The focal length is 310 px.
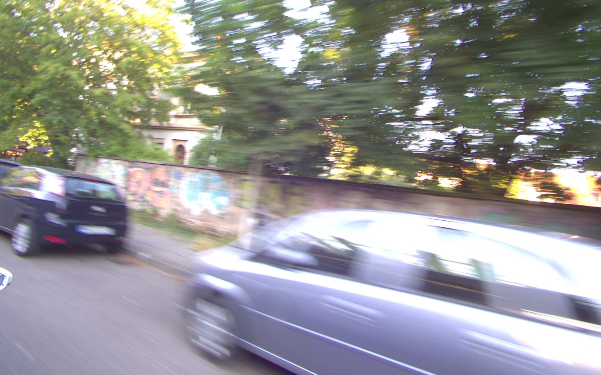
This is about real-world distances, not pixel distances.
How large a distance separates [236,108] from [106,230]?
3.24m

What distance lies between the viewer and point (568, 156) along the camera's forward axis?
8095 mm

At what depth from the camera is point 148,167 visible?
11585 millimetres

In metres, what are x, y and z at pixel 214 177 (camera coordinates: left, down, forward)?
(2.78, -0.55, 9.84)

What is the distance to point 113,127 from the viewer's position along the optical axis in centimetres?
1405

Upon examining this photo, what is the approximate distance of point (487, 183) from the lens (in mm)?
6090

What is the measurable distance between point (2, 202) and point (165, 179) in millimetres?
5537

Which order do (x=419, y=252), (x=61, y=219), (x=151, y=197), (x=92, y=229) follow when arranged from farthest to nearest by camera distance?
(x=151, y=197), (x=92, y=229), (x=61, y=219), (x=419, y=252)

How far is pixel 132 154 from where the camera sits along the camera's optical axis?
13997mm

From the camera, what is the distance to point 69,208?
17.1 feet

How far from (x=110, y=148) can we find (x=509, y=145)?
48.5 ft

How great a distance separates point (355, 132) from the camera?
5.34 meters

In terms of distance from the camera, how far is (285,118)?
265 inches

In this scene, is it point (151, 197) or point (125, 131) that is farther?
point (125, 131)

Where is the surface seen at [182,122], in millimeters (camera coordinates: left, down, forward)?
(7848, -4631, 20383)

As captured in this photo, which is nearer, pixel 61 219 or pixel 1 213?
pixel 61 219

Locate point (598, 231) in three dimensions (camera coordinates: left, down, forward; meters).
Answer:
(-4.91, 0.57, 5.11)

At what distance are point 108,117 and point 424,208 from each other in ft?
43.9

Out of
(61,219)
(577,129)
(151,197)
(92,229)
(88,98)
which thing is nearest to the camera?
(577,129)

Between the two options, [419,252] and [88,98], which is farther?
[88,98]

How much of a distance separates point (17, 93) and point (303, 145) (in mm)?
12713

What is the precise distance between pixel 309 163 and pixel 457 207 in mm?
5991

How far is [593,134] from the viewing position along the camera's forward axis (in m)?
4.01
